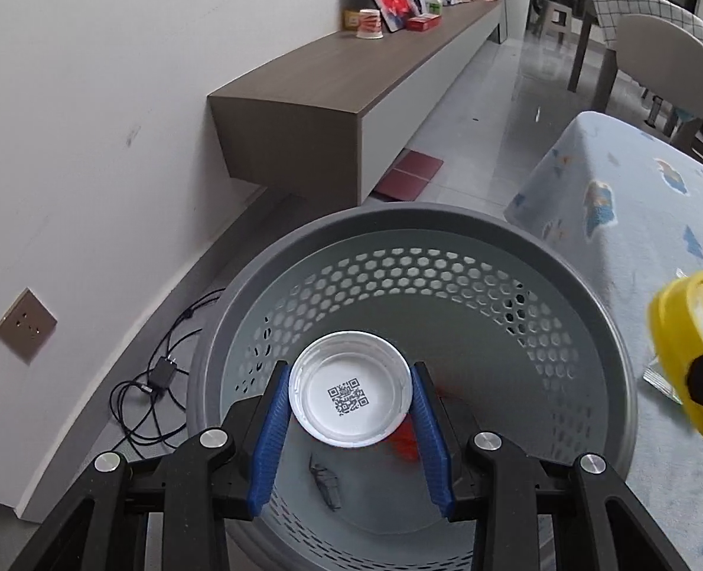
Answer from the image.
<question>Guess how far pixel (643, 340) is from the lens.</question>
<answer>20.4 cm</answer>
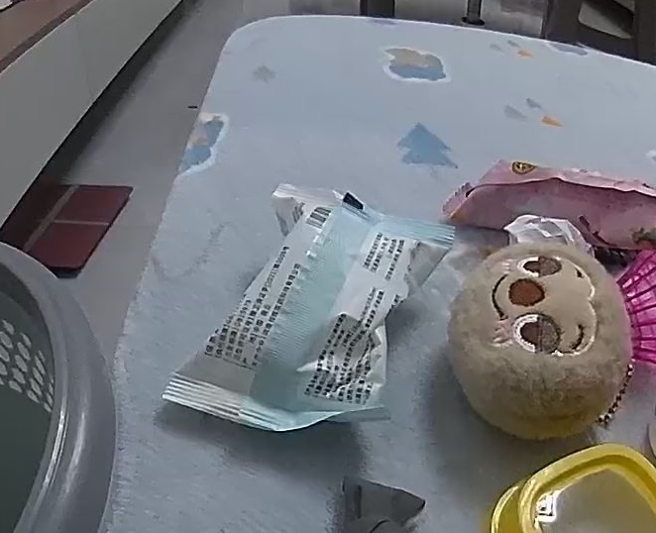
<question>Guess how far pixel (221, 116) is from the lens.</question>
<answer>38.5 cm</answer>
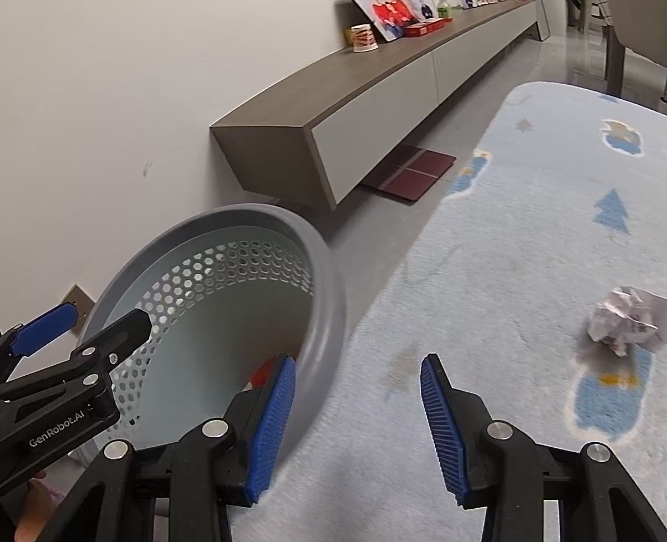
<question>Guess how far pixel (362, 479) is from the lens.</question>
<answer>14.7 cm</answer>
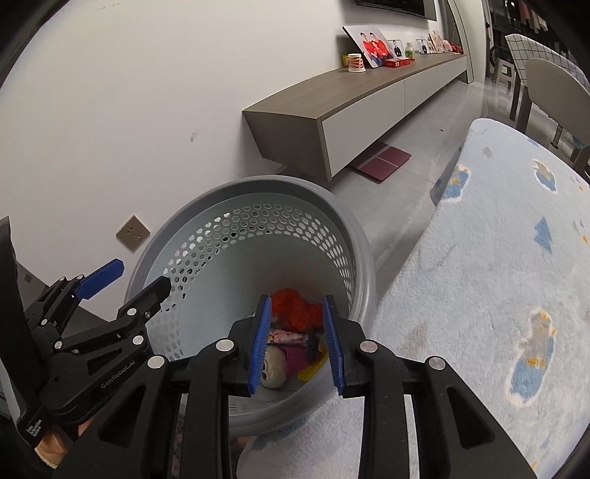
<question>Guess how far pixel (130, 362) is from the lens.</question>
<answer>8.7 cm</answer>
